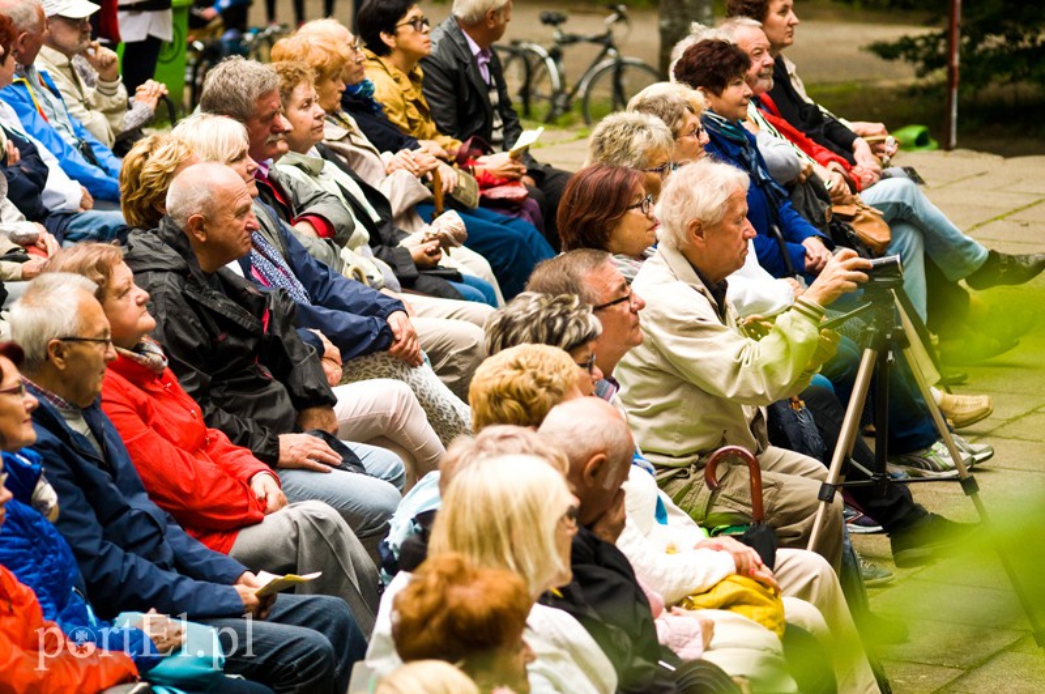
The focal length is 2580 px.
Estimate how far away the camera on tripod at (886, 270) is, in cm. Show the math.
Endpoints: (867, 272), (903, 272)
True size ≈ 10.5 cm
Size in pixels = 903 − 867 = 36 px
Depth = focal length × true size / size in pixels = 2580 × 10.5 / 36 = 752.5 cm
